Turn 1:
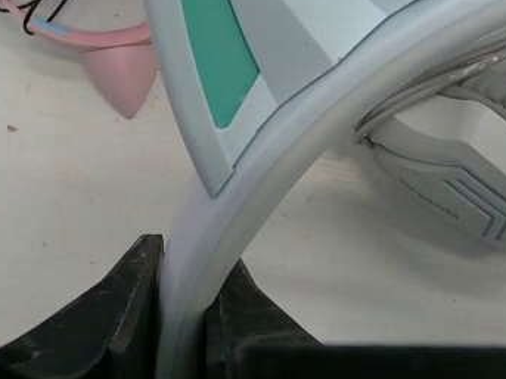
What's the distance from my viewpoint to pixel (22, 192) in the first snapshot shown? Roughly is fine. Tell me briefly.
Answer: 369 millimetres.
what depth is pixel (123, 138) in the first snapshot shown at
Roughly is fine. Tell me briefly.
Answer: I'd estimate 370 millimetres.
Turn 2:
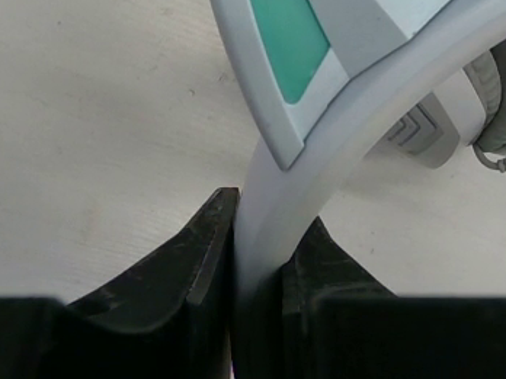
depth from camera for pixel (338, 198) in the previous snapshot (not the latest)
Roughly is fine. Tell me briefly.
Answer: 363 millimetres from the camera.
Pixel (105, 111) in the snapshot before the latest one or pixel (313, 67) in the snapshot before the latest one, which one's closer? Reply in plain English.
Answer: Going with pixel (313, 67) in the snapshot before the latest one.
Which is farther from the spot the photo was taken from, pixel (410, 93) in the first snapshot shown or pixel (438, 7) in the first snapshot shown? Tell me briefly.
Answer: Pixel (410, 93) in the first snapshot shown.
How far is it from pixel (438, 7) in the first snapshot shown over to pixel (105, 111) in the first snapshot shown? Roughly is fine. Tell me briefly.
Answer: Best guess: 316 millimetres.
